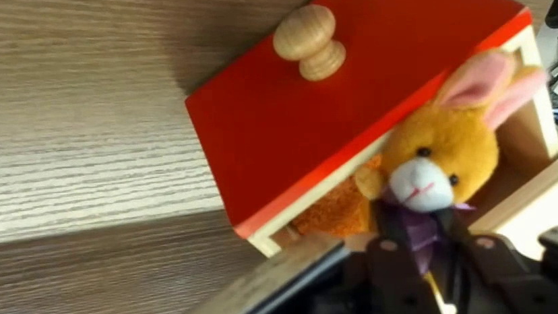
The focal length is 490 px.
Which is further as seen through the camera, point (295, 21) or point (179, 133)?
point (179, 133)

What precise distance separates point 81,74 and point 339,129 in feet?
0.381

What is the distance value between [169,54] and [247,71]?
0.034 metres

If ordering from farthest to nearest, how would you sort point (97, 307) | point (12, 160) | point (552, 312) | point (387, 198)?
point (97, 307) → point (12, 160) → point (387, 198) → point (552, 312)

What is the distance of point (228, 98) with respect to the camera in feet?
0.703

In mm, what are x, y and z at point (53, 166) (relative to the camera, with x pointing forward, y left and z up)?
(236, 101, -5)

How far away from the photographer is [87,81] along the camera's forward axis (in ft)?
0.714

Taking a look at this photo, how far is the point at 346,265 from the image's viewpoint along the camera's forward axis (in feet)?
0.409

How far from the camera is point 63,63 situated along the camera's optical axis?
0.210m

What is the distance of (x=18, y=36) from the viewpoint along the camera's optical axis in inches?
7.83

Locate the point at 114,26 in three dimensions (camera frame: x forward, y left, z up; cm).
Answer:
(20.8, 6.5, 5.2)

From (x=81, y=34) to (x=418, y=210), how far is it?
0.147 metres

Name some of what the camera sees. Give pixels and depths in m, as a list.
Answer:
- tabletop [54, 198]: 0.246 m
- rabbit toy [441, 147]: 0.148 m

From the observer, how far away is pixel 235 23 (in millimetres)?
223

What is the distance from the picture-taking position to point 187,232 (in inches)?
11.35

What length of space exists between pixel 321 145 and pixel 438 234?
0.048 m

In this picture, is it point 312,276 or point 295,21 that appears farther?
point 295,21

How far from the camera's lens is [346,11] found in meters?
0.203
